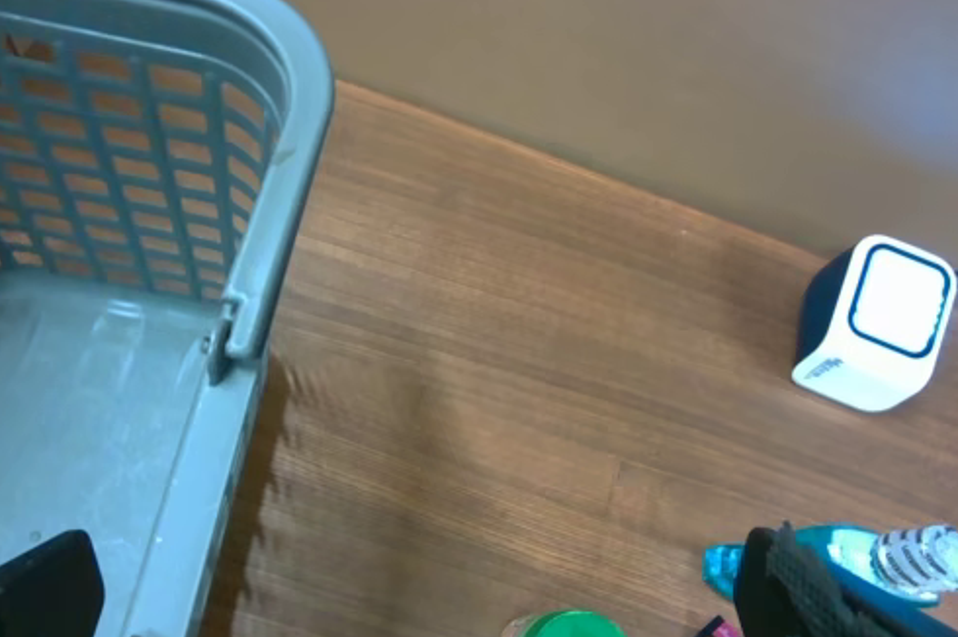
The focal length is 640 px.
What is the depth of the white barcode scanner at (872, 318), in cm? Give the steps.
True span ≈ 14.2 cm
Opposite edges: (847, 406), (896, 241)
Span in pixels = √((896 - 847)² + (406 - 241)²) = 172 px
Depth = focal length · true span / span in pixels = 640 · 14.2 / 172 = 52.8 cm
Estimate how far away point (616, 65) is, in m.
0.530
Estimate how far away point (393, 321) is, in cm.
52.6
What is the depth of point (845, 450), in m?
0.531
